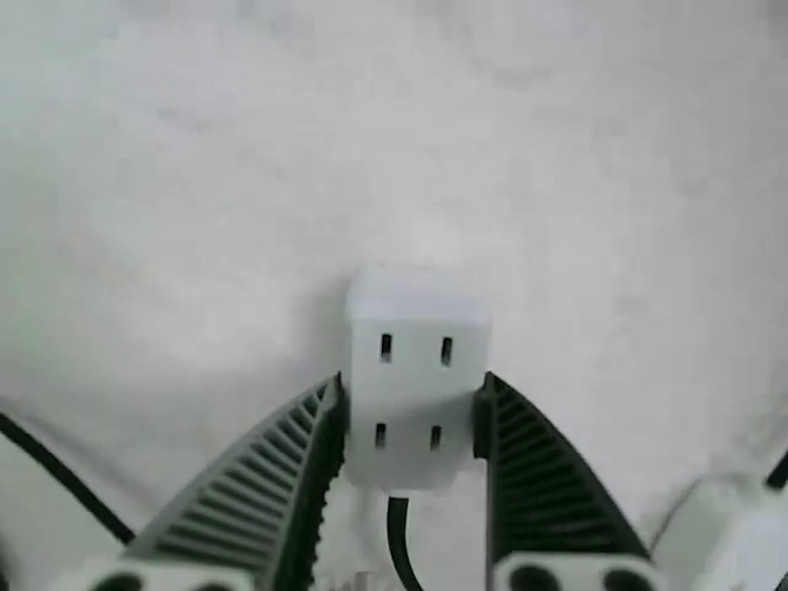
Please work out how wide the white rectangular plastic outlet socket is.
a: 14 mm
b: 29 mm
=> b
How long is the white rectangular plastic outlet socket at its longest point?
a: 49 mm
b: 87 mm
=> a
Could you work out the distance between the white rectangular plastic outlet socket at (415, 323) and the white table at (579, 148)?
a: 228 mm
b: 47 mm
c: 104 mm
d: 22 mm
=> b
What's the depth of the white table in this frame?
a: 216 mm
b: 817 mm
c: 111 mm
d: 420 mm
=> c
